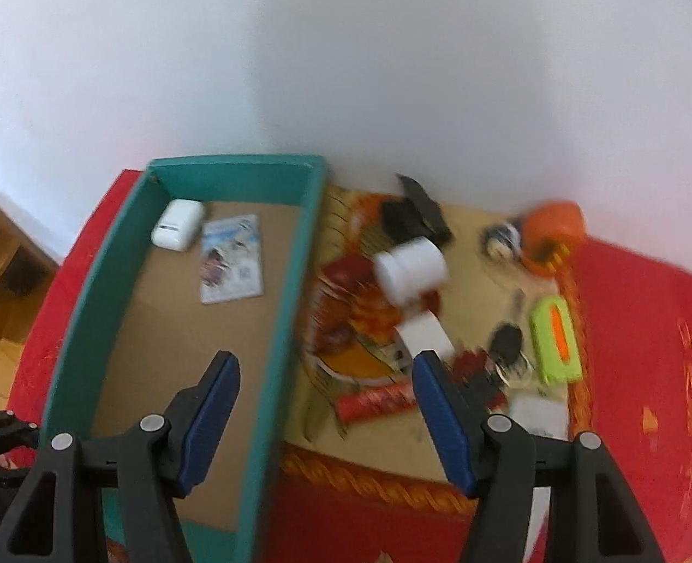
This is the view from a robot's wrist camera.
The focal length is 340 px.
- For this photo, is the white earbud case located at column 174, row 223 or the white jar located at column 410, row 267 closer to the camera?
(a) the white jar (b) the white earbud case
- (a) the white jar
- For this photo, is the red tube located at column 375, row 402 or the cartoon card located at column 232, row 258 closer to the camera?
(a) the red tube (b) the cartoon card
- (a) the red tube
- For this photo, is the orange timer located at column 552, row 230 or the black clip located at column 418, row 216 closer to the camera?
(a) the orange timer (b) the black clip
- (a) the orange timer
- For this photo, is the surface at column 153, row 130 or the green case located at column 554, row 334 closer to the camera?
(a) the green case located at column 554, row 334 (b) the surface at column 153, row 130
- (a) the green case located at column 554, row 334
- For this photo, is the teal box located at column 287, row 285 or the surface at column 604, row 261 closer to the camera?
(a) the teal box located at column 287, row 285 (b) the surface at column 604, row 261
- (a) the teal box located at column 287, row 285
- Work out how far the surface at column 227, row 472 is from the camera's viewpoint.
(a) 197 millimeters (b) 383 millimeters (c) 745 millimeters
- (a) 197 millimeters
